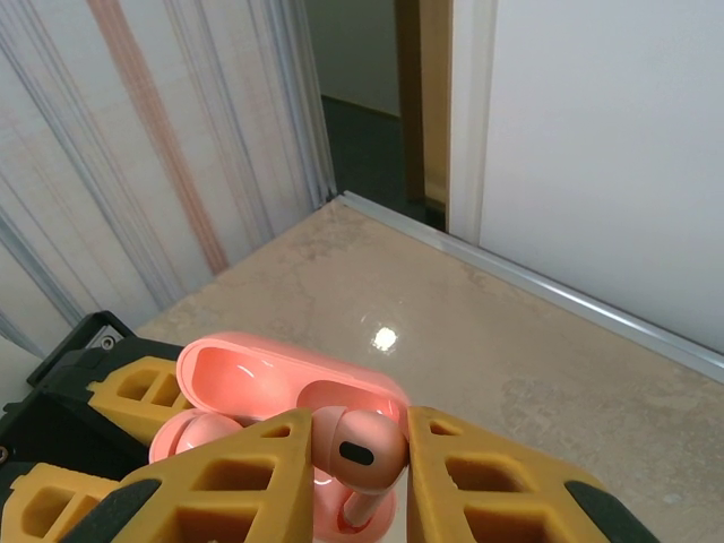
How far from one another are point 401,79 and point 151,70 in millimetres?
1313

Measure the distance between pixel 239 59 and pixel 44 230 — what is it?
36.2cm

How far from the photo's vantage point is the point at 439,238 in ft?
2.370

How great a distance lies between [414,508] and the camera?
0.250 feet

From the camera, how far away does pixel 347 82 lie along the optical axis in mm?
2949

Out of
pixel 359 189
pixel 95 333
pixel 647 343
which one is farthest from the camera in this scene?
pixel 359 189

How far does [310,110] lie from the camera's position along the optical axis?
771 millimetres

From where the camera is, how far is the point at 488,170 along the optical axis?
26.81 inches

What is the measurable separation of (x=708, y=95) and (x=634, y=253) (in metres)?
0.212

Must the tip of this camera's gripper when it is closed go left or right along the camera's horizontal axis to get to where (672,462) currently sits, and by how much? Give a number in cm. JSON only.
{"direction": "right", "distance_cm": 30.1}

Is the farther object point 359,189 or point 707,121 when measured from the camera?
point 359,189

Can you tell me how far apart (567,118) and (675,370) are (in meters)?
0.324

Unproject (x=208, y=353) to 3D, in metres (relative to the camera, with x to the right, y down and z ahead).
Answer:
(-0.039, 0.021, 0.110)

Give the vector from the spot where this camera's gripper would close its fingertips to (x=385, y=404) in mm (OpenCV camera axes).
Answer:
(4, -5, 9)

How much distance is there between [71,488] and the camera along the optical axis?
0.367 feet

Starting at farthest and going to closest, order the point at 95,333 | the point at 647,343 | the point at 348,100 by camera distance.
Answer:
the point at 348,100
the point at 647,343
the point at 95,333

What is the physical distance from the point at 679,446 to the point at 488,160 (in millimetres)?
434

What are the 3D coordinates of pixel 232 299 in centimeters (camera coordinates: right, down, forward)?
(-20.0, 4.4, 67.4)

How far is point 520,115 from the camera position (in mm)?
588

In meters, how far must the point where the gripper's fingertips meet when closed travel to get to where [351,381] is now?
0.014

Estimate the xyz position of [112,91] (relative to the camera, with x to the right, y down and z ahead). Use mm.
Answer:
(-321, -229, 560)

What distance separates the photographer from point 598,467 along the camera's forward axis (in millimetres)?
433

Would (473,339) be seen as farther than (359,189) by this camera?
No

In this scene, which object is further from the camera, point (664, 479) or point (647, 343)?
point (647, 343)

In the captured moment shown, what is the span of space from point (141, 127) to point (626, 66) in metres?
0.601

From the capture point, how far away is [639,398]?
480 mm

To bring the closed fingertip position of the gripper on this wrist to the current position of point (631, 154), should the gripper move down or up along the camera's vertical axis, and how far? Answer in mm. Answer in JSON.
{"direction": "up", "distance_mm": 171}
